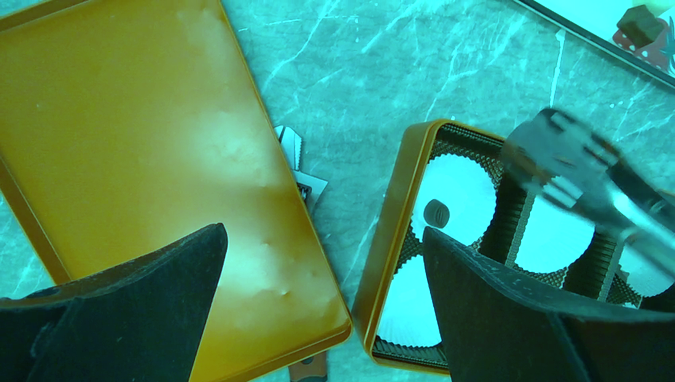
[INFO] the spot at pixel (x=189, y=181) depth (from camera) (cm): 27.8
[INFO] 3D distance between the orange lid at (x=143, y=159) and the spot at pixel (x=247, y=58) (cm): 11.7
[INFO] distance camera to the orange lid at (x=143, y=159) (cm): 27.2
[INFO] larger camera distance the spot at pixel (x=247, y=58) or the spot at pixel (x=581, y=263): spot at pixel (x=581, y=263)
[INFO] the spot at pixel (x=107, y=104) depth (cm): 26.3
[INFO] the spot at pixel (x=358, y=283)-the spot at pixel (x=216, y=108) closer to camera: spot at pixel (x=216, y=108)
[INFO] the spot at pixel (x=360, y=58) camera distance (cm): 29.7
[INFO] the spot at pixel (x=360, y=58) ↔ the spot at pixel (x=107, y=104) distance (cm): 20.7
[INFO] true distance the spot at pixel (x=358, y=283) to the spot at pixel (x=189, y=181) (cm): 17.4
